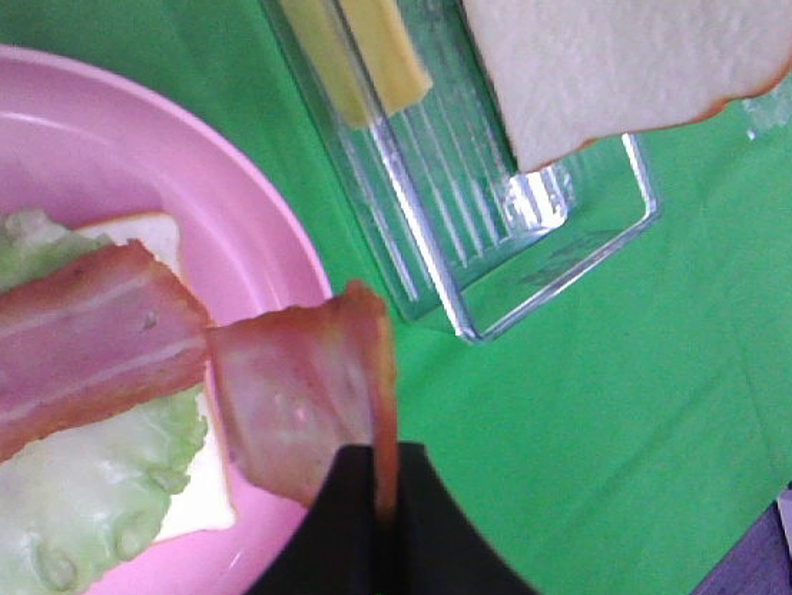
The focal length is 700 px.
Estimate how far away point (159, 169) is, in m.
0.235
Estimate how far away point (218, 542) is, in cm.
24.8
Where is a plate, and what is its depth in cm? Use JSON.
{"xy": [23, 126], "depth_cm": 21.4}
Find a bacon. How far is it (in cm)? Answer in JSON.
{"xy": [99, 337], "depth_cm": 20.5}
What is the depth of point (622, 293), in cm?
39.0
